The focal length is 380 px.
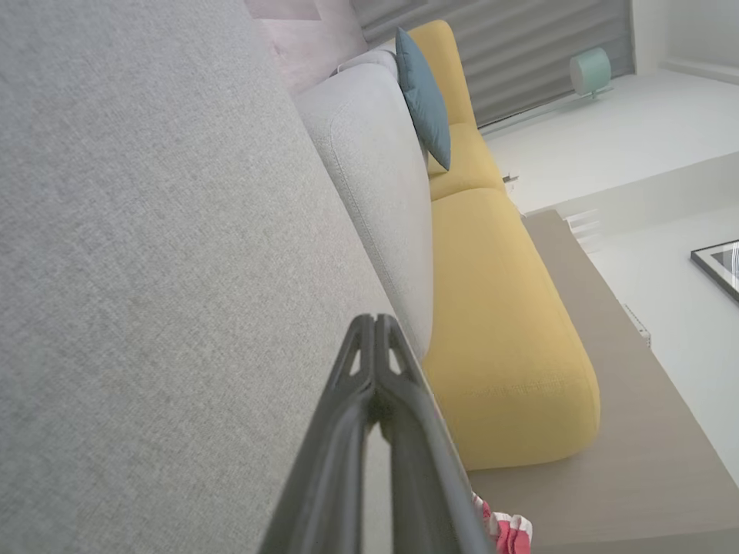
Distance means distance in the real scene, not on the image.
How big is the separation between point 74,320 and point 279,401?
0.12m

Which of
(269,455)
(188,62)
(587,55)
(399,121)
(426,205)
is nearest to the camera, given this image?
(269,455)

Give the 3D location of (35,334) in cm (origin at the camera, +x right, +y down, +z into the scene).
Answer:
(-11.0, 1.9, 12.1)

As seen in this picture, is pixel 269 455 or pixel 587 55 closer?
pixel 269 455

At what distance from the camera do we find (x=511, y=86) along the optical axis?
10.912ft

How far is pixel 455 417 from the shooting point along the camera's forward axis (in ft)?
2.70

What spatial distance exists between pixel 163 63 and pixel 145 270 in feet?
0.42

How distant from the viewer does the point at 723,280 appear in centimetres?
141.6

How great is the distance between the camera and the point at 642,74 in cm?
307.1

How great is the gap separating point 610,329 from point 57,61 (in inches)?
54.12

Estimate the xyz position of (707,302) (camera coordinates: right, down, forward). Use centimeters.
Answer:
(130.9, 9.6, 140.5)

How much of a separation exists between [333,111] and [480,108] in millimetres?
3226

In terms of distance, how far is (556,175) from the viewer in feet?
7.06

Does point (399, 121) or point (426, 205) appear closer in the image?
point (399, 121)

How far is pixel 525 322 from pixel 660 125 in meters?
2.11

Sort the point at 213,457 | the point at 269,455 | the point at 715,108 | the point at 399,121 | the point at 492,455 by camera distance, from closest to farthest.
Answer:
the point at 213,457, the point at 269,455, the point at 492,455, the point at 399,121, the point at 715,108

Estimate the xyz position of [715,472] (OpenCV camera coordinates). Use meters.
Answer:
(0.741, 0.419, 0.747)

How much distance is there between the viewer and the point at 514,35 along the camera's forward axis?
10.264 ft

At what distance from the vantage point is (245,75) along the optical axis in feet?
1.00

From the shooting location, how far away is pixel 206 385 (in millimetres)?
178

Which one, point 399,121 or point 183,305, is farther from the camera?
point 399,121

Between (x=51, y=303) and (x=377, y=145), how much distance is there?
716 mm

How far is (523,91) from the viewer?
10.946ft
